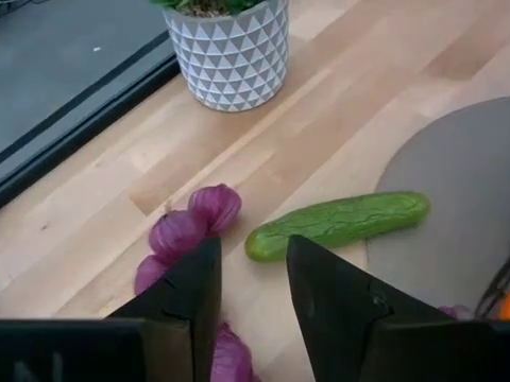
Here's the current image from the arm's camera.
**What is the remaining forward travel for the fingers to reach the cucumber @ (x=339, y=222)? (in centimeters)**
18.6 centimeters

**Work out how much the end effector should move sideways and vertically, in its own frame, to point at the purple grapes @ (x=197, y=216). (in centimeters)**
left by 3.2 centimeters; down by 7.2 centimeters

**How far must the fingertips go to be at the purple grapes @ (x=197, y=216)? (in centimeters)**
20.8 centimeters

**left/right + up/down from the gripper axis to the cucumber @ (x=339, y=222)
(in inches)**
right by 3.8 inches; down by 2.9 inches

